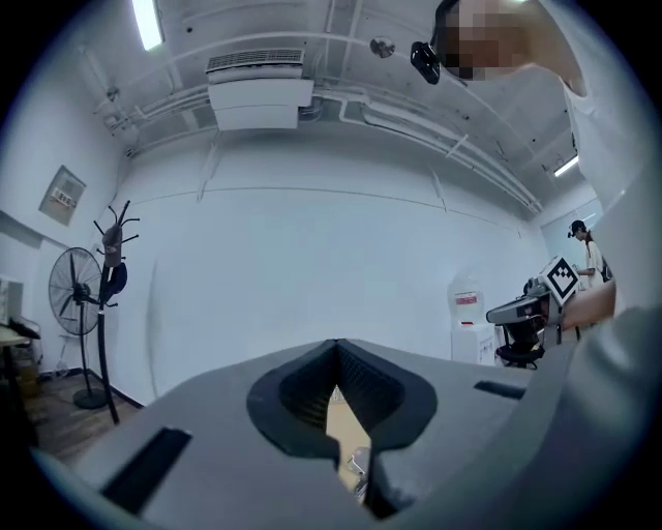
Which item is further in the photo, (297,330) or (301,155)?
(301,155)

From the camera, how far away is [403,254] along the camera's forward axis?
132.9 centimetres

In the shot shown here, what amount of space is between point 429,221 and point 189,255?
2.295 metres

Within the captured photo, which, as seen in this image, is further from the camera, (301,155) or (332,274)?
(301,155)

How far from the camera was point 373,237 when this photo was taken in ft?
4.321

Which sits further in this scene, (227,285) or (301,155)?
(301,155)

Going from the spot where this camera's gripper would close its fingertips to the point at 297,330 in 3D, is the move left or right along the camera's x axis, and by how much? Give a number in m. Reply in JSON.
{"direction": "left", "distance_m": 0.251}

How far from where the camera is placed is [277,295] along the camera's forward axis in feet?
3.458

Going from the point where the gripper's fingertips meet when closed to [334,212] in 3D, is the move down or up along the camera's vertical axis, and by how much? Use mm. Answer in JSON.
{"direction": "up", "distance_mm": 486}

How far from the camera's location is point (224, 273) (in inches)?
40.29

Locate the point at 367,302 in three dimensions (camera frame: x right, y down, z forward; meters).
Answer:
(0.267, 0.306, 1.154)

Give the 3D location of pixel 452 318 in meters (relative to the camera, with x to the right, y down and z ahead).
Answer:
(1.147, 0.535, 1.237)

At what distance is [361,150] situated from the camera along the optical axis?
163.7 centimetres

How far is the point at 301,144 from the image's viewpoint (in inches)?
59.55

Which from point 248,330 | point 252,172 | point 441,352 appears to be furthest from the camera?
point 252,172

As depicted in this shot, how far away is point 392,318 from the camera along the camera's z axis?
1154 mm

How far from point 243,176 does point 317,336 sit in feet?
5.119

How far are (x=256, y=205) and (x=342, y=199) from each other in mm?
769

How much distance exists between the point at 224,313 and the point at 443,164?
3361 mm

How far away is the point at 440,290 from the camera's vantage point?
1.304 metres

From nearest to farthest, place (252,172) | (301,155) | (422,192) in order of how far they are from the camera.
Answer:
(252,172)
(301,155)
(422,192)

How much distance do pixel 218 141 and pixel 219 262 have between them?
1496 mm

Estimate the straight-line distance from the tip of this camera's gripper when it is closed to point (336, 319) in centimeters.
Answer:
103.3

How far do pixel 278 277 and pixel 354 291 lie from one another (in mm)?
565

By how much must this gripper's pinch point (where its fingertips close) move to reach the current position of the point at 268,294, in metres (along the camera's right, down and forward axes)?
(-0.461, 0.172, 0.935)

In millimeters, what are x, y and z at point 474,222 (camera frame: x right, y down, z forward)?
(1982, -569, 1712)

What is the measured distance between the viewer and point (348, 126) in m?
1.707
